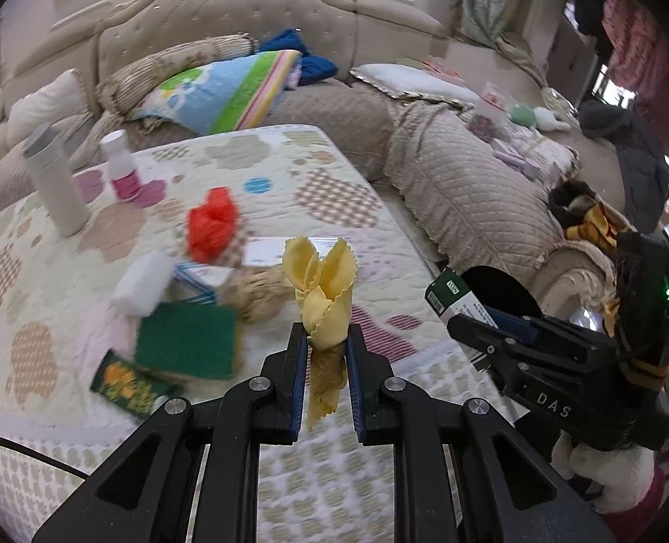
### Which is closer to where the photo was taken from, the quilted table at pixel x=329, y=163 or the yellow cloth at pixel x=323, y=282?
yellow cloth

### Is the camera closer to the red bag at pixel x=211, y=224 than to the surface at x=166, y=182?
Yes.

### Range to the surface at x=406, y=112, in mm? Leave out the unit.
1076

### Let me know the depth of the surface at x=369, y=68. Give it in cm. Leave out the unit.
127.8

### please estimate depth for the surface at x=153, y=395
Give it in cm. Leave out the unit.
18.3

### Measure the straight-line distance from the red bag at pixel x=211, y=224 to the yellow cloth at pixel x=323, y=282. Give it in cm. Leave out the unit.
19.7

